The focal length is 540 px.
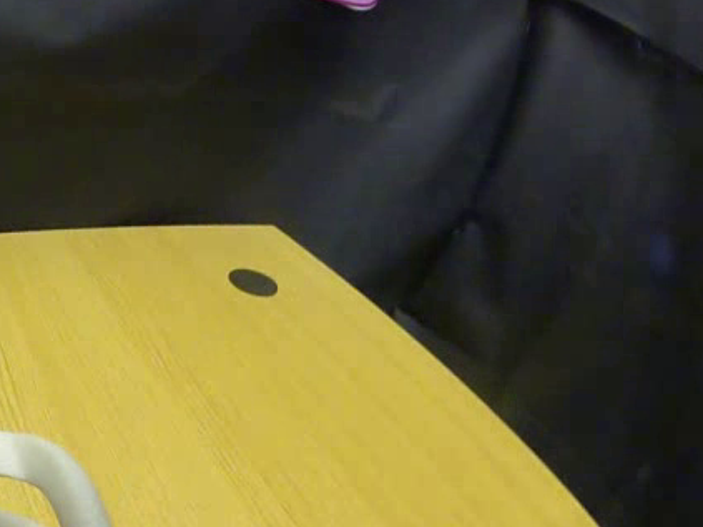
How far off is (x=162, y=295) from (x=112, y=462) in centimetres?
20.8

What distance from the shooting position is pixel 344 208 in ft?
2.386

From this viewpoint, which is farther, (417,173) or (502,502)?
(417,173)

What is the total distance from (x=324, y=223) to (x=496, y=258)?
1.001ft

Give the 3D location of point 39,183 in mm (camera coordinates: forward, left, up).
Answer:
(422, 276, 95)

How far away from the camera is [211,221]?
1.960 feet

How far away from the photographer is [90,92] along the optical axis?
0.411 meters

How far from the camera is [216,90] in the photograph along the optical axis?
50.7cm

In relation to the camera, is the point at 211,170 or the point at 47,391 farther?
the point at 211,170

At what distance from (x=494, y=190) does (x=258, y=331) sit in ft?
1.761

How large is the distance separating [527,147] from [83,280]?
0.694m

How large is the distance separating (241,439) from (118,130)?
34.0 centimetres

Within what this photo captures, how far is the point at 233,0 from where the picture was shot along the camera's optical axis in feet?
1.517

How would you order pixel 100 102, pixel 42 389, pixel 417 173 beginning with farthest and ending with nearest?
1. pixel 417 173
2. pixel 100 102
3. pixel 42 389

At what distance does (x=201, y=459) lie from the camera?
28.1 cm

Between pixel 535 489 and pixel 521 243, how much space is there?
1.658 feet

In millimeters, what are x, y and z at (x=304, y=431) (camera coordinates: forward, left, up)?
(343, 27, -127)

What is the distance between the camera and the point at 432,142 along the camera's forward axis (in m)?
0.750

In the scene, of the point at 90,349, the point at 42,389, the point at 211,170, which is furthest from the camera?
the point at 211,170

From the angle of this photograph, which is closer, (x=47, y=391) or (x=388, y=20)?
(x=47, y=391)

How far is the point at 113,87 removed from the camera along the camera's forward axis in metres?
0.426

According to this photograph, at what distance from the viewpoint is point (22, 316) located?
33.1cm

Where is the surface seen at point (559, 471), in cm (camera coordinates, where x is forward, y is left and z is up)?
(85.2, -41.7, -37.4)
